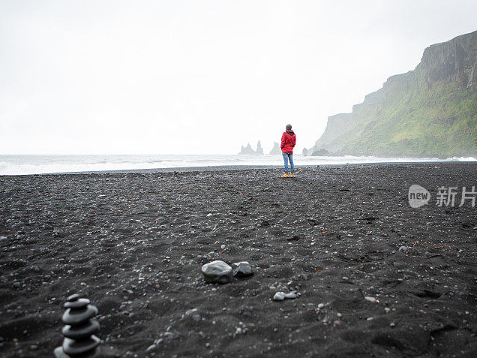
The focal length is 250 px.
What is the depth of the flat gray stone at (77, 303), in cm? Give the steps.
Endpoints: (64, 305), (90, 301)
Physical span ≈ 26.4 cm
Span in pixels = √((90 - 64)² + (305 - 301)²) = 26 px
Depth = focal length · physical span / span in pixels = 250 · 26.4 / 26 = 253.8 cm
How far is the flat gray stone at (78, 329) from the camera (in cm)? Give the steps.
Endpoints: (62, 334), (99, 326)
Physical span ≈ 38.4 cm
Span in pixels = √((99 - 62)² + (334 - 326)²) = 38 px
Depth = focal length · physical span / span in pixels = 250 · 38.4 / 38 = 252.6 cm
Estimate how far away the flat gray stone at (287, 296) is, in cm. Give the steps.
Endpoints: (272, 296), (298, 295)
Physical span ≈ 38.6 cm
Span in pixels = √((298 - 272)² + (296 - 295)²) = 26 px
Depth = focal length · physical span / span in pixels = 250 · 38.6 / 26 = 371.2 cm
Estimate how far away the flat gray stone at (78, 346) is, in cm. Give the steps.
Endpoints: (61, 347), (100, 343)
Physical span ≈ 39.2 cm
Span in pixels = √((100 - 61)² + (347 - 343)²) = 39 px
Depth = focal length · physical span / span in pixels = 250 · 39.2 / 39 = 251.3 cm
